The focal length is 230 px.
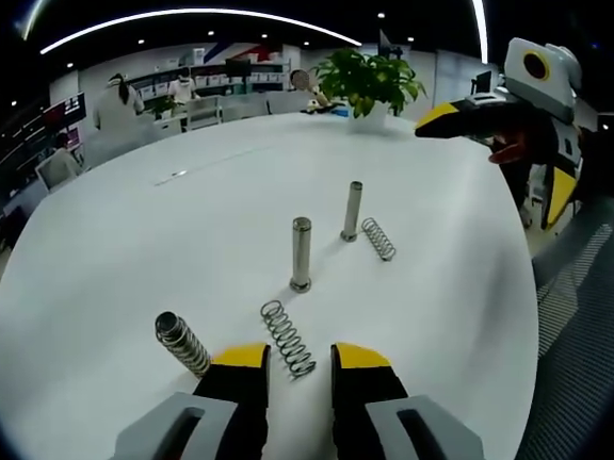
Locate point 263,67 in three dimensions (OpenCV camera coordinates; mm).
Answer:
(-1106, -4246, 4687)

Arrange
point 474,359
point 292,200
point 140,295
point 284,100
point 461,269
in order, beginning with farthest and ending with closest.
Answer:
1. point 284,100
2. point 292,200
3. point 461,269
4. point 140,295
5. point 474,359

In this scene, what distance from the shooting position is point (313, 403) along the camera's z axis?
0.098 metres

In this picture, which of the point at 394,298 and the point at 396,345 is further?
the point at 394,298

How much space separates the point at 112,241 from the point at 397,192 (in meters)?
0.408

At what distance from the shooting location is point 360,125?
727 mm

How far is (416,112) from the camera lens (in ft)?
15.140

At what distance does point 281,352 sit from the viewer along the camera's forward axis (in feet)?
0.407

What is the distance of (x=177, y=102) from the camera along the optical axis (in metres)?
3.012

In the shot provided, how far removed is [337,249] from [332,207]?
81mm

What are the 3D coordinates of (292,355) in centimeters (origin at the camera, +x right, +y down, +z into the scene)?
(-0.9, 7.6, 12.3)

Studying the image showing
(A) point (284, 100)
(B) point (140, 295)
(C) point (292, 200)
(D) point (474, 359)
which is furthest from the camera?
(A) point (284, 100)

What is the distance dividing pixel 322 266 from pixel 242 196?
0.540ft

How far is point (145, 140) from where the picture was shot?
0.963 m

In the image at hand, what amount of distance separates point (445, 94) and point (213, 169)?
235.72 inches

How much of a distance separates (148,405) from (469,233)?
14.26 inches

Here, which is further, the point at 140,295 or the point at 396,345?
the point at 140,295

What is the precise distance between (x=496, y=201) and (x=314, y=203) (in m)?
0.386

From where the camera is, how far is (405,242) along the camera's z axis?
22.1 cm

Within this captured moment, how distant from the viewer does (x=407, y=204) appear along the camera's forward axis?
0.291m

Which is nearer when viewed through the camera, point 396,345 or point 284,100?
point 396,345

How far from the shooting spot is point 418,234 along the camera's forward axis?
0.232 meters

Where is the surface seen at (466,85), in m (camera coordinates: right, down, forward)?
(3.760, -3.500, 3.515)
